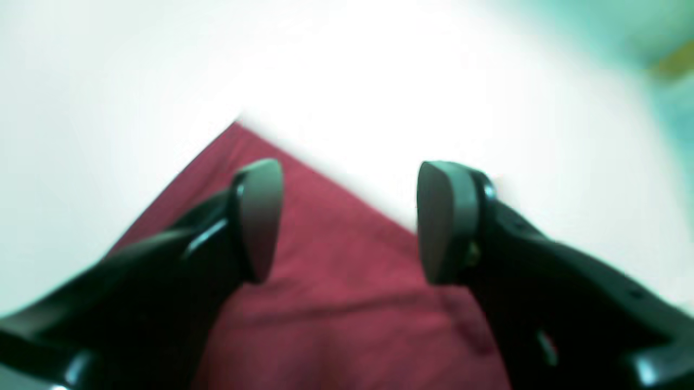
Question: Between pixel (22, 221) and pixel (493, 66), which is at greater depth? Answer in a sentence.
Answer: Of pixel (22, 221) and pixel (493, 66), the more distant from the viewpoint is pixel (493, 66).

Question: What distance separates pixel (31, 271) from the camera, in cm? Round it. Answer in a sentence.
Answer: Pixel (31, 271) is at a depth of 16 cm.

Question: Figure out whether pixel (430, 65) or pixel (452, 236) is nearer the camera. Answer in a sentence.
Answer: Of pixel (452, 236) and pixel (430, 65), the lower depth value goes to pixel (452, 236).

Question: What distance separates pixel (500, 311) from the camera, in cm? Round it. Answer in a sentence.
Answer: The depth of pixel (500, 311) is 8 cm.

